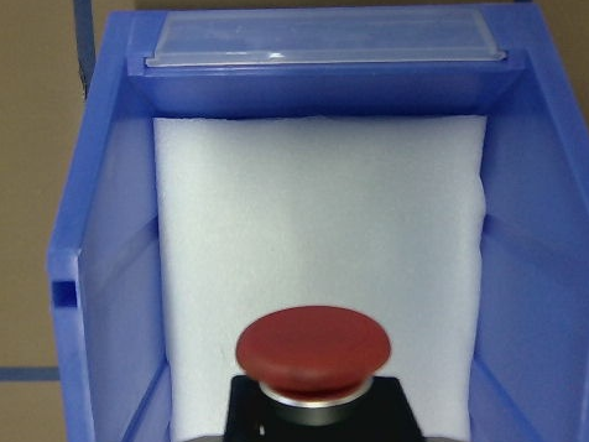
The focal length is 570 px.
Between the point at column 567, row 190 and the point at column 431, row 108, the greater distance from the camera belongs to the point at column 431, row 108.
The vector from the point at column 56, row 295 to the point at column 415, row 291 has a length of 0.18m.
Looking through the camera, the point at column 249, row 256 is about 0.30m away.
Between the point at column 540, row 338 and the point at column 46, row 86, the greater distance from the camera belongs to the point at column 46, row 86.
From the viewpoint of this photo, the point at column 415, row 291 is 0.31m away.
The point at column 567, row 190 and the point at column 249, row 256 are 0.15m apart.
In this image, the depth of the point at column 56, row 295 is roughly 0.21m.
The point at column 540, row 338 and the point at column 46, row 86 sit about 0.30m from each other.
